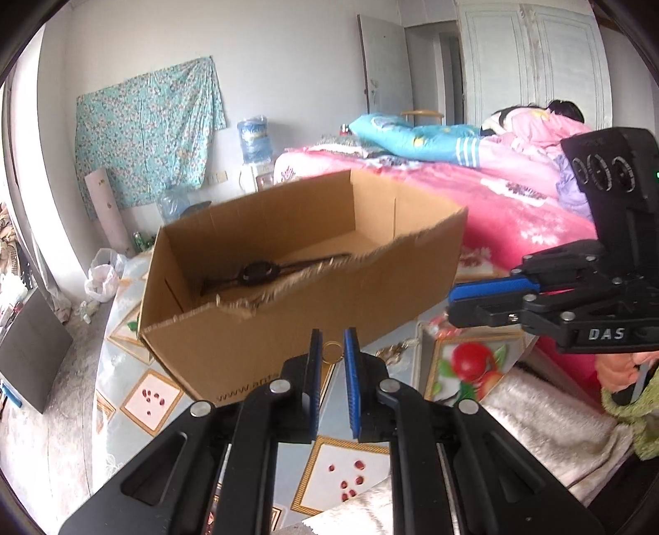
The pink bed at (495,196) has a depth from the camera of 46.1 cm.
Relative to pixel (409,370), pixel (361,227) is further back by 21.0 cm.
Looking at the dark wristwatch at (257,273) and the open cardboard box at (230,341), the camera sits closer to the open cardboard box.
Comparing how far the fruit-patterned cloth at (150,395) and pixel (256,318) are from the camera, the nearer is pixel (256,318).
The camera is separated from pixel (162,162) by 160.8 cm.
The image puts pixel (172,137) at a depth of 157.2 cm.
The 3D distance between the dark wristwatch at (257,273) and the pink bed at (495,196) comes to 50.7 cm.
